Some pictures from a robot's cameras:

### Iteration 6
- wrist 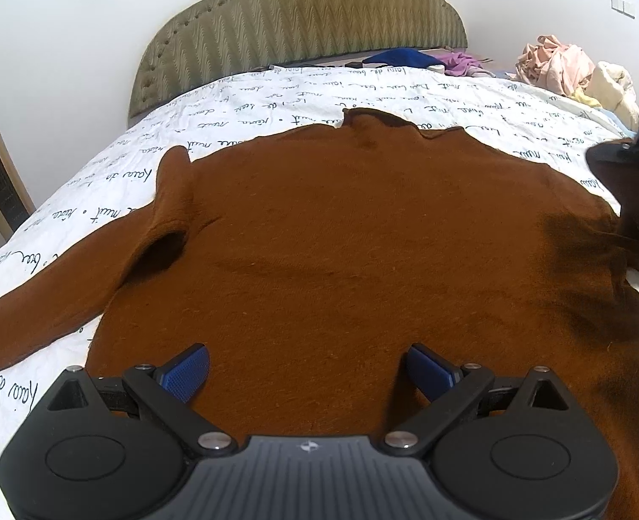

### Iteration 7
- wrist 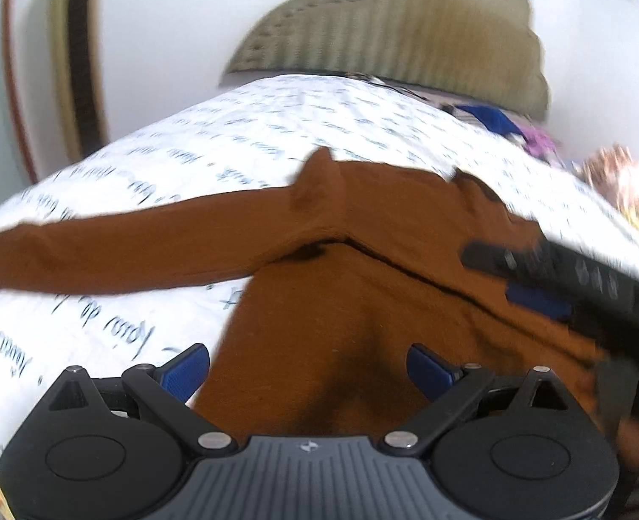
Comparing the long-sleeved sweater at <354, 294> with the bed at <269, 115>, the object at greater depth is the bed.
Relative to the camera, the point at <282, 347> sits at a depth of 0.198 m.
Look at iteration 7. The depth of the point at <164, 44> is 0.713 m.
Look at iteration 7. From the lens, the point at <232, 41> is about 0.808 m away.
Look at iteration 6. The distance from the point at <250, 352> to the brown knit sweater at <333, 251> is 0.090 m.
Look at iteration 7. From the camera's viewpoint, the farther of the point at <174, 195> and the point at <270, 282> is the point at <174, 195>.
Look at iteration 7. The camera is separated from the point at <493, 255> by 0.150 m.
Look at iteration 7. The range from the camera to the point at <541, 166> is 0.598 m.
